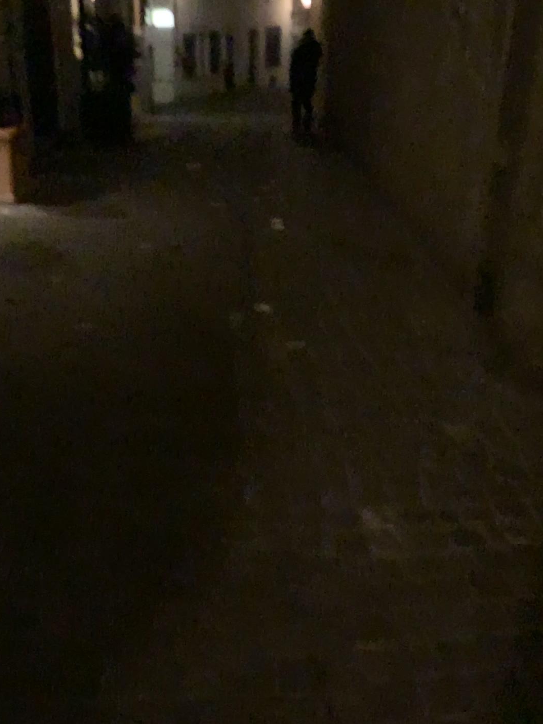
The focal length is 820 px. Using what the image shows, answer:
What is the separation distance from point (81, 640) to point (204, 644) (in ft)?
0.92

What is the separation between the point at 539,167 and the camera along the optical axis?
3459mm

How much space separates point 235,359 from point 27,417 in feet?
3.13

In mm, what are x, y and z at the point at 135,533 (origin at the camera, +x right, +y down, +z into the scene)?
(-379, 478, 2313)

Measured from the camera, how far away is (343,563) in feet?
7.31

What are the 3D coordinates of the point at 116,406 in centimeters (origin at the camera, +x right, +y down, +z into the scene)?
(-57, 16, 304)

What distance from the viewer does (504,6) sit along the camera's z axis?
3.79m

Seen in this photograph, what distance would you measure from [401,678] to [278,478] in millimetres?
888

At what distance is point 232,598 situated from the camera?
2074 mm

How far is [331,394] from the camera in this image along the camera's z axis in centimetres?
322

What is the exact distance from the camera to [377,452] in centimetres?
280

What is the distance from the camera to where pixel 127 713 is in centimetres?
171

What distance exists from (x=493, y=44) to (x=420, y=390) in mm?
1804

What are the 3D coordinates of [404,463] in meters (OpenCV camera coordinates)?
(0.44, 0.34, 2.72)

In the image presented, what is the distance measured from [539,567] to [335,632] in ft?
2.03

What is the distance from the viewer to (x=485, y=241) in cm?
395

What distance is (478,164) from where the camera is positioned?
4021mm

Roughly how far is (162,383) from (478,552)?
58.1 inches
